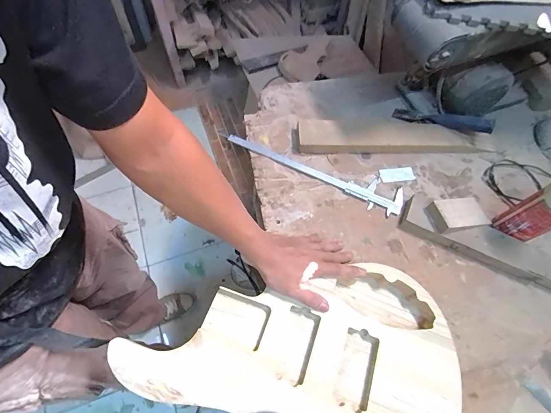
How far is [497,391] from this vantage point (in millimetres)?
494

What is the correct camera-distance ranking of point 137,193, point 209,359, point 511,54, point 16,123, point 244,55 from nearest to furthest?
point 16,123, point 209,359, point 511,54, point 137,193, point 244,55

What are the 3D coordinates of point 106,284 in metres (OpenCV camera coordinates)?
(-0.392, 0.181, 0.717)

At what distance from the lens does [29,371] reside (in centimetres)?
44.0

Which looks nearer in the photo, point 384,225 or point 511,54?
point 384,225

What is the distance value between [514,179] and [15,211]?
2.800 feet

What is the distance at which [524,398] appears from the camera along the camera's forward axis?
48.8 cm

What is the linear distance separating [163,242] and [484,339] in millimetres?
1111

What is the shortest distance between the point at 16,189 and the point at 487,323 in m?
0.68

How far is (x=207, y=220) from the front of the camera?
389mm

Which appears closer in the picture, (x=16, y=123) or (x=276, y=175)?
(x=16, y=123)

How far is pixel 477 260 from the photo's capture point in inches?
22.94

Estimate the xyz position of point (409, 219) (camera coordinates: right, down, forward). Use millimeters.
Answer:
(256, 25, 592)

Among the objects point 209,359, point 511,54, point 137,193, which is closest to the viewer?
point 209,359

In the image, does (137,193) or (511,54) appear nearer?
(511,54)

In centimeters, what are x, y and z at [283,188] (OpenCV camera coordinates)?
(1.7, -3.7, 63.5)

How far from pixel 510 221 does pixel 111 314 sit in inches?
37.42

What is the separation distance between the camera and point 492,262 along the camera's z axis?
1.873ft

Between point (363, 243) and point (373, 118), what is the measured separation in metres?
0.32

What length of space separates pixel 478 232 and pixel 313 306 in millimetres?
356

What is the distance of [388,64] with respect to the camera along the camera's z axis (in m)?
1.28

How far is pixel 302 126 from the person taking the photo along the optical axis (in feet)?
2.22

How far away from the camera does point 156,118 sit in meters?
0.30
